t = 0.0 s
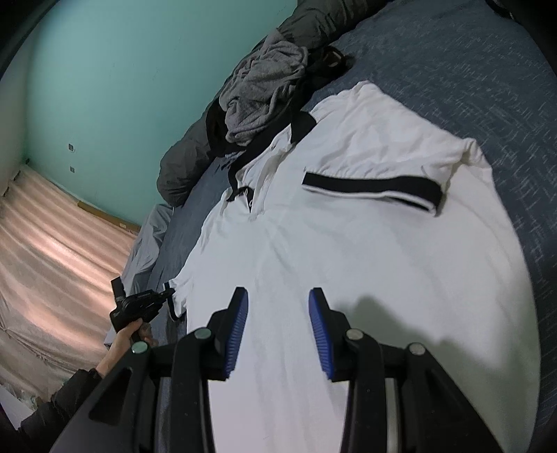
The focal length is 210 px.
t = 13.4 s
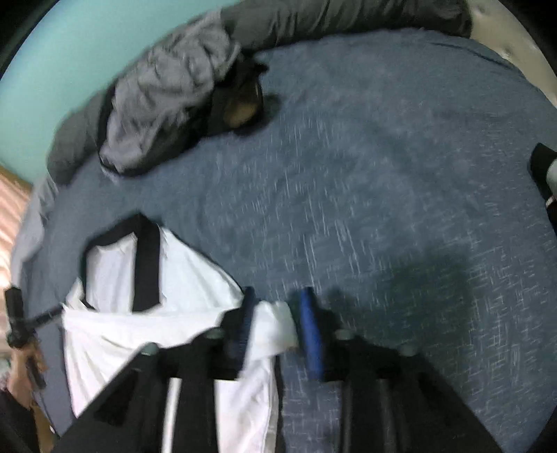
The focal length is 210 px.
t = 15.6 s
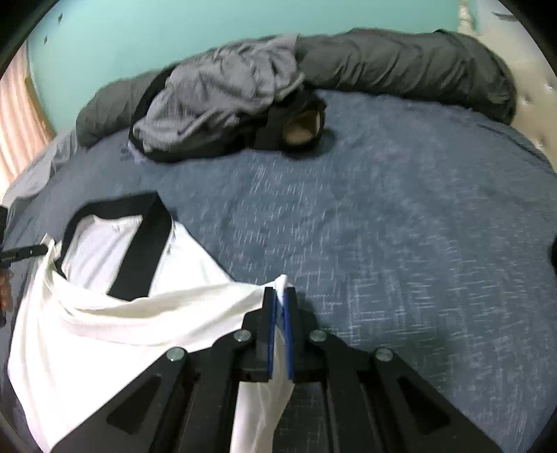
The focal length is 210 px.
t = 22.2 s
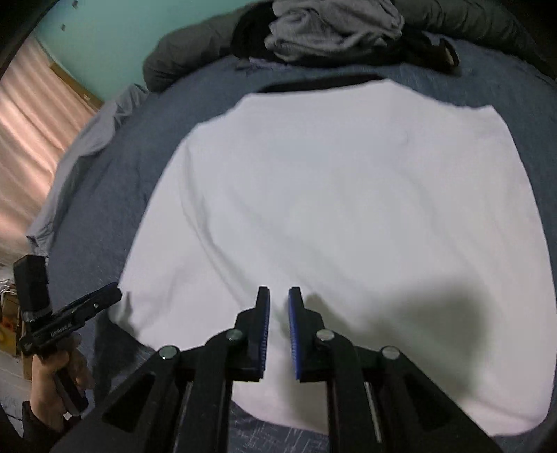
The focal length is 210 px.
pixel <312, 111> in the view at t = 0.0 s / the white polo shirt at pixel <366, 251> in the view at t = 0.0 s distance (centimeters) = 30.2
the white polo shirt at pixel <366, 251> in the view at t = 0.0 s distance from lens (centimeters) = 14.6
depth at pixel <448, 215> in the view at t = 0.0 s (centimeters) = 10.3
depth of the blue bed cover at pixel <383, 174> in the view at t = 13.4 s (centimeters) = 17.6
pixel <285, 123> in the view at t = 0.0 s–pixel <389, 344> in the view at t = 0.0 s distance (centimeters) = 42.0
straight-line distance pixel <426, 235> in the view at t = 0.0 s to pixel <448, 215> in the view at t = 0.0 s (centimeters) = 2.1
